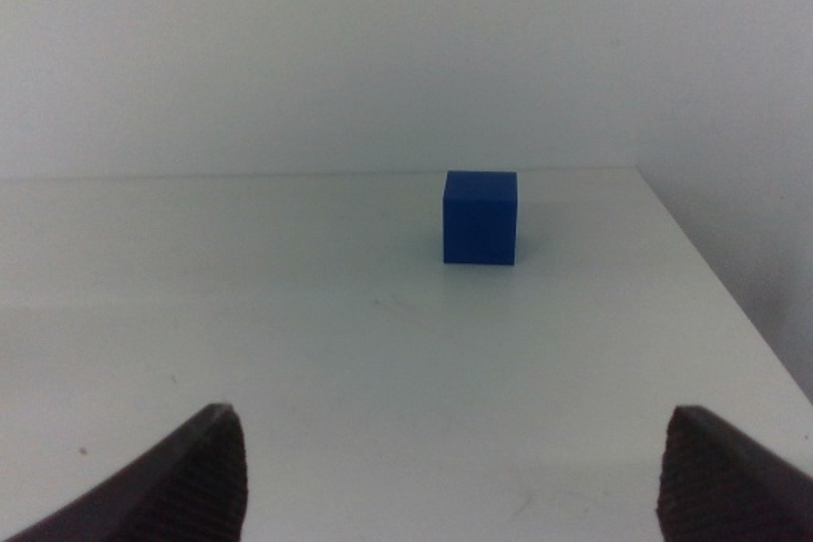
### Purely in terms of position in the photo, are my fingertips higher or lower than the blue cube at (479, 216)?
The fingertips are lower in the photo.

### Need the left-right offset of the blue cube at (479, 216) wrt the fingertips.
Roughly 3.5 centimeters to the right for the blue cube at (479, 216).

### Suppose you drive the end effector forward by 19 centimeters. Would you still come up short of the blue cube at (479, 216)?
yep

